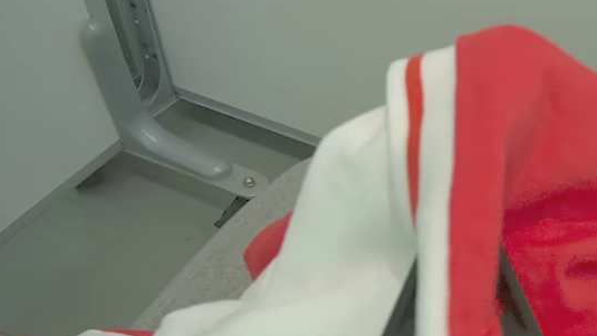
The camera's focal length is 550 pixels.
Q: The point at column 48, row 144 to the point at column 169, row 243, how far in inches? Just the number.
A: 7.3
Q: I'd like the distance from the camera to the point at column 576, row 10. I need it in inches. Just the number.
A: 19.9
Q: Taking the point at column 536, row 17 as the closer one, how much farther is the point at column 215, row 72 in inches? Just the number.
A: 12.5
Q: How much is the distance from the point at column 28, row 12 to the point at column 215, row 72 in inches? Just the number.
A: 9.8
Q: What is the distance between the camera and the point at column 48, row 144 in inches? Just the number.
A: 29.0
